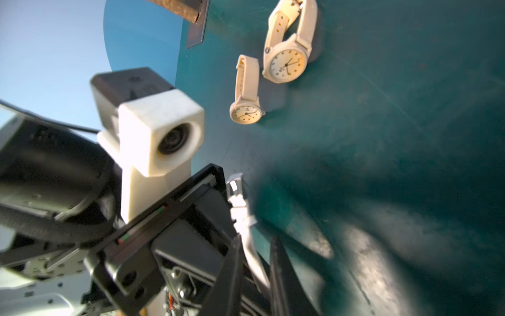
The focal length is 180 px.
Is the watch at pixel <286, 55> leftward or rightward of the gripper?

Right for the watch at pixel <286, 55>.

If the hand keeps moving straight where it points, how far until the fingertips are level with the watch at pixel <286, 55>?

The watch at pixel <286, 55> is 94 mm ahead.

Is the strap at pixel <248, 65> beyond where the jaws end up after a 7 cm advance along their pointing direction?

yes

